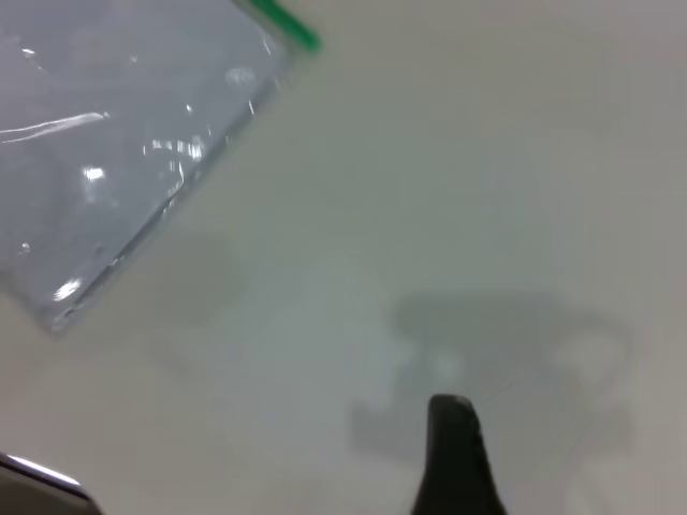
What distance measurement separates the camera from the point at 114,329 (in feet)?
1.300

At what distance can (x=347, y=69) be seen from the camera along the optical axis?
409mm

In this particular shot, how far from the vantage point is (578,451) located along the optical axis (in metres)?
0.383

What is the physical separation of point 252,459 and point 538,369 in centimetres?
17.7

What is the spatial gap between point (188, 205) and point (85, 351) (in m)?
0.107

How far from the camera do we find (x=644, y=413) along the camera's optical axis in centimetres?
38.4

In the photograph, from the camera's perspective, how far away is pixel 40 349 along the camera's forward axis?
0.396 m

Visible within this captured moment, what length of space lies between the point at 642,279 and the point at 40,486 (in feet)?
1.236

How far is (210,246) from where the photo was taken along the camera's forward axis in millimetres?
400

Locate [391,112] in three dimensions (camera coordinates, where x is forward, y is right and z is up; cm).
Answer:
(40.6, 3.3, 9.4)

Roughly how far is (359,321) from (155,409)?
0.434 ft

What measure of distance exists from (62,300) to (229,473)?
0.475 ft

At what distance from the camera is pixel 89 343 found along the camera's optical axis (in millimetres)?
396

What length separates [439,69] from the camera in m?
0.408

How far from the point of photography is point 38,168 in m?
0.407

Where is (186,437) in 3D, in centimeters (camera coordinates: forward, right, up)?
(38.9, -9.0, -10.3)

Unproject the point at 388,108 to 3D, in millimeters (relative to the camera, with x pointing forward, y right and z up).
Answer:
(406, 31, 96)

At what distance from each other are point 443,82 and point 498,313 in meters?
0.147
